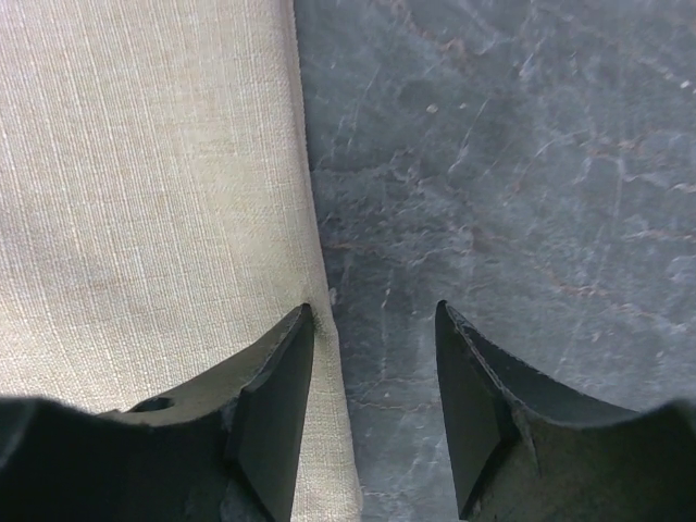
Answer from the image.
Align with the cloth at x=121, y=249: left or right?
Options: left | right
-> left
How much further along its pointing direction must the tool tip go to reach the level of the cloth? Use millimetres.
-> 10mm
